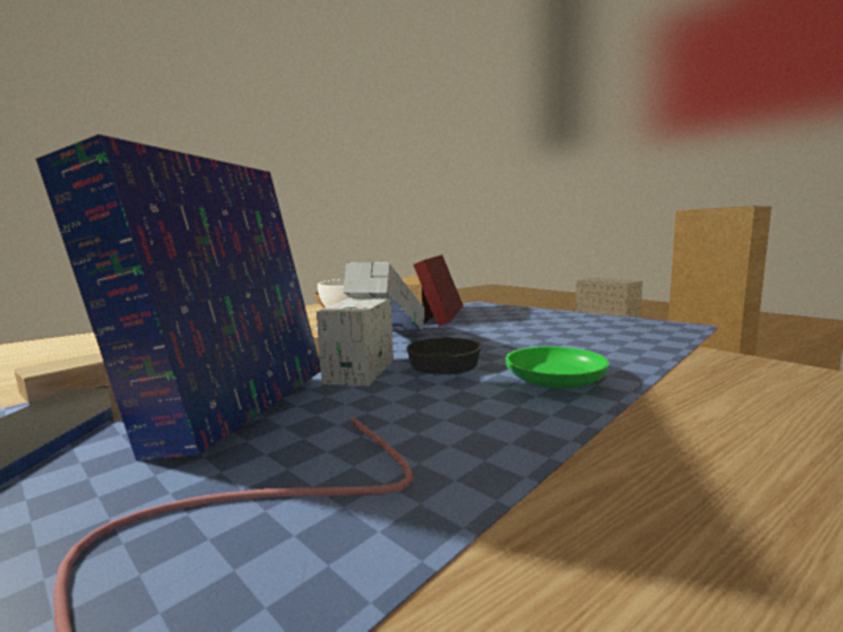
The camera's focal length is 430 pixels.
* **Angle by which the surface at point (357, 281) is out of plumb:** 26 degrees
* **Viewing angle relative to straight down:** 79 degrees
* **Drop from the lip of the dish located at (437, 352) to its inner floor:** 0.5 inches
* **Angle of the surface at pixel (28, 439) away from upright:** 90 degrees
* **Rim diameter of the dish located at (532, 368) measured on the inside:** 3.0 inches
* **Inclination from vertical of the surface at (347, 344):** 0 degrees
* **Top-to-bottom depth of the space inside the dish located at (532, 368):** 0.5 inches
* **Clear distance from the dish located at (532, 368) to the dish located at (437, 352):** 1.1 inches
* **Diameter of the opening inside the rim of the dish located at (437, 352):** 2.6 inches
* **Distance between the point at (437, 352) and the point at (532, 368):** 3.9 inches
